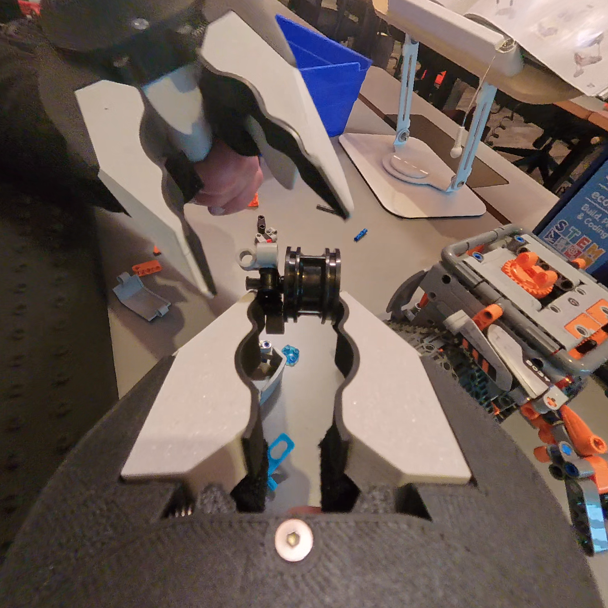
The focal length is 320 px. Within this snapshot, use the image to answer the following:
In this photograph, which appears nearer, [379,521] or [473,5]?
[379,521]

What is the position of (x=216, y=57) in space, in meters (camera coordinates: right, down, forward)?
(-0.037, -0.101, 0.137)

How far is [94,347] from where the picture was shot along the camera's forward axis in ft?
0.712

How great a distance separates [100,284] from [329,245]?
227 millimetres

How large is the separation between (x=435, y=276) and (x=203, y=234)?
23.8cm

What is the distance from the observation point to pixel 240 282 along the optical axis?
302 millimetres

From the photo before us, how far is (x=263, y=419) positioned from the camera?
223 millimetres

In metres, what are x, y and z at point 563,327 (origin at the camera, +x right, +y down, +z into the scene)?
(0.134, 0.013, 0.167)

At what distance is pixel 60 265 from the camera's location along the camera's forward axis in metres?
0.252

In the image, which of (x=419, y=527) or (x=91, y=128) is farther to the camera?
(x=91, y=128)

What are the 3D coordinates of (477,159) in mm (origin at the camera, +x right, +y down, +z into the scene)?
(307, -255, 587)

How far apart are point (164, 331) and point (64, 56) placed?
0.563 feet

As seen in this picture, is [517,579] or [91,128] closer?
[517,579]

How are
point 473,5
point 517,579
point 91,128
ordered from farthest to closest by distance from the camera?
point 473,5
point 91,128
point 517,579

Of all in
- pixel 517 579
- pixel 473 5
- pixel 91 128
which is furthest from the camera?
pixel 473 5

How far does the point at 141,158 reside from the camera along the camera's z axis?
0.124 metres

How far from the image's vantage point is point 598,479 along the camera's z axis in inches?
5.41

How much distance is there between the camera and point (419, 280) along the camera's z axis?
0.225m

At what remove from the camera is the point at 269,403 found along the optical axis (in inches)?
9.09

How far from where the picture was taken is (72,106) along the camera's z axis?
132 mm

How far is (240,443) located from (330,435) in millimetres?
160

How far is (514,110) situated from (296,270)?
2.053 m

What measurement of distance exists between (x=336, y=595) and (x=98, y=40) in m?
0.199
